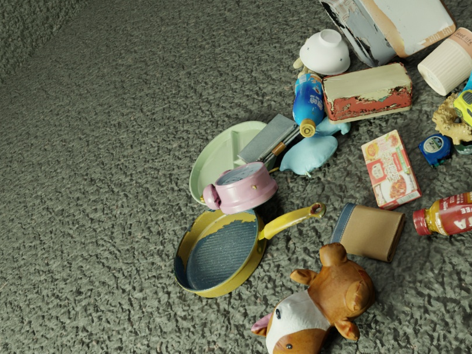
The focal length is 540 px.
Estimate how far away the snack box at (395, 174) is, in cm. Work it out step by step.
Endpoints: (375, 138), (400, 205)
Real size ≈ 12.7 cm
Size in the image = √((400 − 375)² + (205 − 138)²) = 72 px
Distance from the camera = focal length × real size / size in the image = 540 × 12.7 / 72 = 95.2 cm
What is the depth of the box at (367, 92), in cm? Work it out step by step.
Endpoints: (324, 102), (412, 84)
Real size ≈ 17.5 cm
Size in the image = √((412 − 324)² + (102 − 84)²) = 90 px
Distance from the camera = focal length × real size / size in the image = 540 × 17.5 / 90 = 105.0 cm
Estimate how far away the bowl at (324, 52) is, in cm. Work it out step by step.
Endpoints: (299, 52), (349, 52)
Real size ≈ 11.3 cm
Size in the image = 349 − 299 = 50 px
Distance from the camera = focal length × real size / size in the image = 540 × 11.3 / 50 = 122.0 cm
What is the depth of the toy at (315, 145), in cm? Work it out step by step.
Endpoints: (295, 174), (348, 122)
Real size ≈ 14.8 cm
Size in the image = √((348 − 295)² + (174 − 122)²) = 74 px
Distance from the camera = focal length × real size / size in the image = 540 × 14.8 / 74 = 108.0 cm
